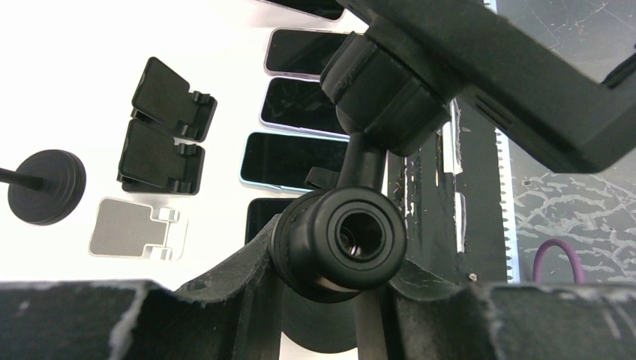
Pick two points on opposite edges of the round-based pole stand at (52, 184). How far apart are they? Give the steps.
Real span ≈ 11.4 cm
Edge pixels: (8, 201), (85, 173)
Span in the image = √((85 - 8)² + (201 - 173)²) = 82 px
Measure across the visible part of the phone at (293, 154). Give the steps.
Real span ≈ 7.2 cm
Edge pixels: (291, 189), (295, 135)
Span in the image = √((295 - 291)² + (189 - 135)²) = 54 px
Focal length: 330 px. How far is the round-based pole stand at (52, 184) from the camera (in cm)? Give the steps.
Depth = focal length · real span / span in the image = 330 · 11.4 / 82 = 45.9 cm
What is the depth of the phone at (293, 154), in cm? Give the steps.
Depth = focal length · real span / span in the image = 330 · 7.2 / 54 = 44.0 cm
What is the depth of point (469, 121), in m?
0.41
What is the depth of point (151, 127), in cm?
38.7
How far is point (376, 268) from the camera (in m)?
0.07
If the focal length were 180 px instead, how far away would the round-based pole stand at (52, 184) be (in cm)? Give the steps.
Depth = focal length · real span / span in the image = 180 · 11.4 / 82 = 25.0 cm
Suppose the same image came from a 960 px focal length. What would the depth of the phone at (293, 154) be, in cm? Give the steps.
Depth = focal length · real span / span in the image = 960 · 7.2 / 54 = 128.0 cm
